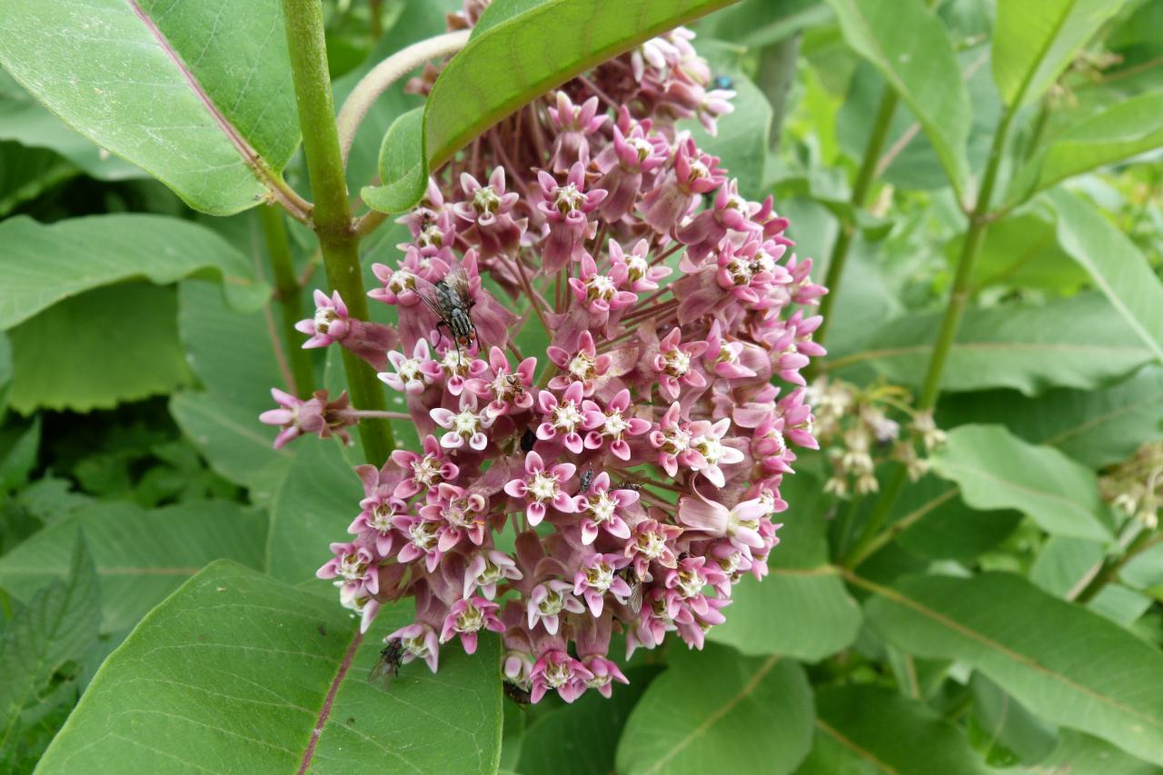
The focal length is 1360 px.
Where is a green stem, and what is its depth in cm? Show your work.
Pixel: (946, 328)
Edges: (851, 566), (1012, 112)
Apparent size = √((1012 - 851)² + (566 - 112)²) = 482 px
True size ≈ 9.3 cm
Distance = focal length · true size / apparent size = 1360 · 9.3 / 482 = 26.2 cm
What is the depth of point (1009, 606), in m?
0.251
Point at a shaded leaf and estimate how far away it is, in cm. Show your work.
Pixel: (1010, 348)
Edges: (830, 364), (1143, 343)
Apparent size = √((1143 - 830)² + (364 - 343)²) = 314 px
True size ≈ 6.6 cm
Distance = focal length · true size / apparent size = 1360 · 6.6 / 314 = 28.6 cm
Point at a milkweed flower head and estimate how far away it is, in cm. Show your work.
Pixel: (578, 386)
Edges: (509, 678), (665, 37)
Apparent size = √((665 - 509)² + (678 - 37)²) = 660 px
True size ≈ 8.9 cm
Distance = focal length · true size / apparent size = 1360 · 8.9 / 660 = 18.3 cm
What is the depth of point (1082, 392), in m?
0.289
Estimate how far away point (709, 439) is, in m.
0.180
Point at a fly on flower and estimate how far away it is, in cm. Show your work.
Pixel: (452, 309)
Edges: (445, 274), (458, 360)
Apparent size = √((458 - 445)² + (360 - 274)²) = 87 px
True size ≈ 1.1 cm
Distance = focal length · true size / apparent size = 1360 · 1.1 / 87 = 17.2 cm
